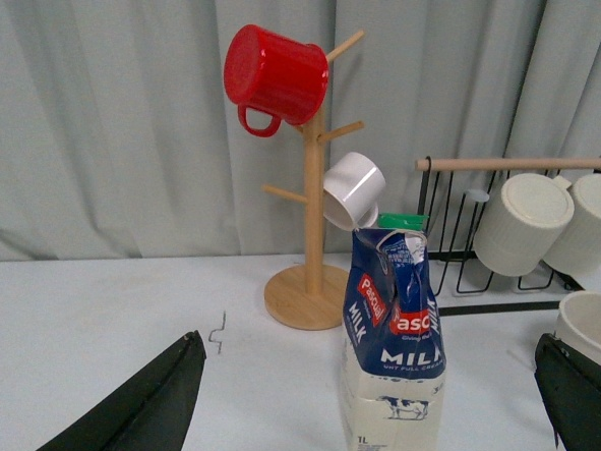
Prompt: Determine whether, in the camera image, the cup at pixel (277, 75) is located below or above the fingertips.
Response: Above

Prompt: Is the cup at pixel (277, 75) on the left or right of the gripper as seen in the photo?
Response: Left

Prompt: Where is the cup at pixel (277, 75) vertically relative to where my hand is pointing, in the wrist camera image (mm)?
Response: Up 27 millimeters

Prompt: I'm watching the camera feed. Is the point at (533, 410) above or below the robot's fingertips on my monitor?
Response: Below

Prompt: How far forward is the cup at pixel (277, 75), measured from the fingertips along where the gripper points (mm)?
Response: 286 millimeters

